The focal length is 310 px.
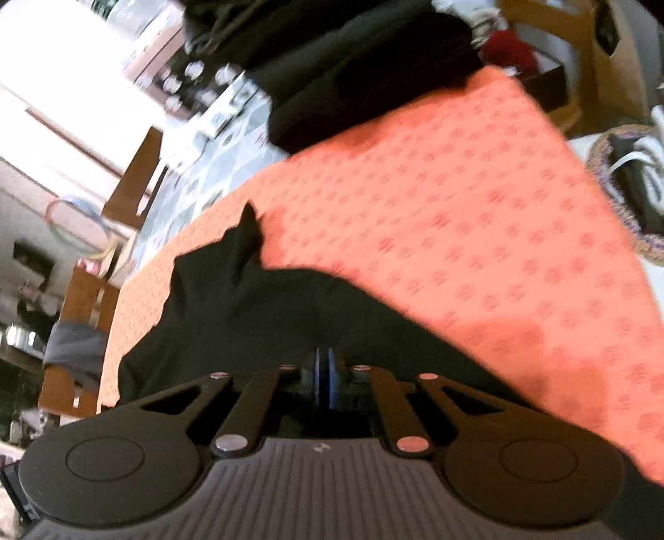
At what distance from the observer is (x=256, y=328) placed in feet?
0.83

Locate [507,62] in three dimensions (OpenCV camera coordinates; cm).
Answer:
(46.3, -55.0, 53.1)

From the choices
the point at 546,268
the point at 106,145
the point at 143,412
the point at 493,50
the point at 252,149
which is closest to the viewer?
the point at 143,412

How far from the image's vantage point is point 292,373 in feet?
0.32

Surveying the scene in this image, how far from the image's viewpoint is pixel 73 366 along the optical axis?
0.59m

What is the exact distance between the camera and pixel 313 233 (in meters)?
0.29

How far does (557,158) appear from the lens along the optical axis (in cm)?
16.9

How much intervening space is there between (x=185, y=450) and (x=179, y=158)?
76.1cm

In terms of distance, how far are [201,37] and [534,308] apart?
35.0 centimetres

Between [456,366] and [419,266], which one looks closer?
[456,366]

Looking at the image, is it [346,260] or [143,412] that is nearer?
[143,412]

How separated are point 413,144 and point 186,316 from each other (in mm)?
303

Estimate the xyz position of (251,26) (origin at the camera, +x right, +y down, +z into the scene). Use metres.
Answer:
(-0.067, -0.233, 0.208)

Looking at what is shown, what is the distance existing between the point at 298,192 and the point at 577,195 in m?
0.27

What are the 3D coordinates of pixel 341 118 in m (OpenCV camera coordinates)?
(0.018, -0.165, 0.287)

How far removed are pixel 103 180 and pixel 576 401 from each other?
318.7cm

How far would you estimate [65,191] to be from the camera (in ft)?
6.56

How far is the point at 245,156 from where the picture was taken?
0.48m

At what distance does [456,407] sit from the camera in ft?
0.22

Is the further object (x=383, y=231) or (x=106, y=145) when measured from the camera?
(x=106, y=145)

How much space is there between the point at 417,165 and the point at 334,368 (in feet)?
0.68

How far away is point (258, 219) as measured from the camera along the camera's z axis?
0.36m

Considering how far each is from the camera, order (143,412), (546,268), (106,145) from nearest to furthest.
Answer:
(143,412) < (546,268) < (106,145)
